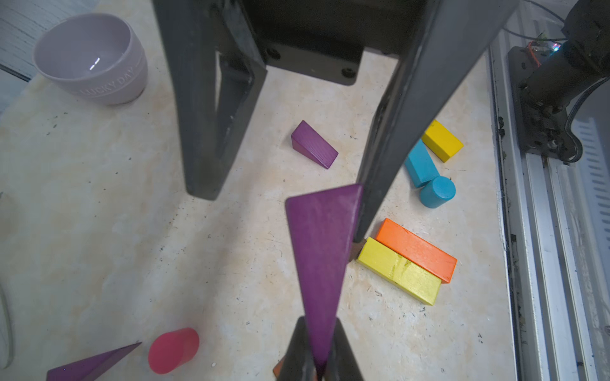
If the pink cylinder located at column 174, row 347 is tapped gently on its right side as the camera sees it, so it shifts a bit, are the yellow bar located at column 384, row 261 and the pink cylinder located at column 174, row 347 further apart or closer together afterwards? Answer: further apart
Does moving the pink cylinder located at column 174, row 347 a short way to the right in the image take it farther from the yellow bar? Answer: no
